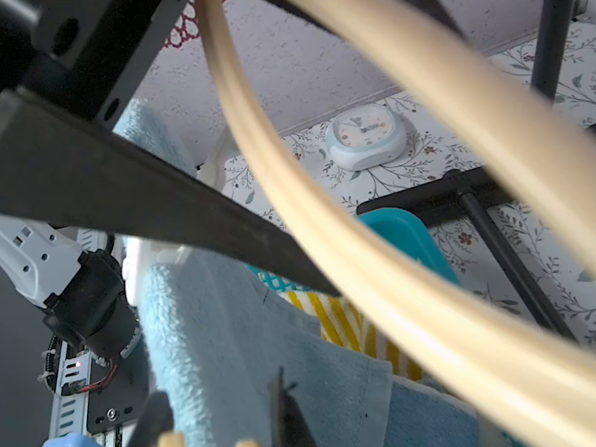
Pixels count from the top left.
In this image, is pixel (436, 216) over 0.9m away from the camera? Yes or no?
no

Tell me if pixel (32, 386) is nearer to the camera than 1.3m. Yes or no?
yes

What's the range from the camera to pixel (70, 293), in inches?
It's about 16.5in away.

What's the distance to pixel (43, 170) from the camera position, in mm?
65mm or so.

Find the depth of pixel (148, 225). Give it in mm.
About 77mm from the camera.

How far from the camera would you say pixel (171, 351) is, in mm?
Looks like 119mm.

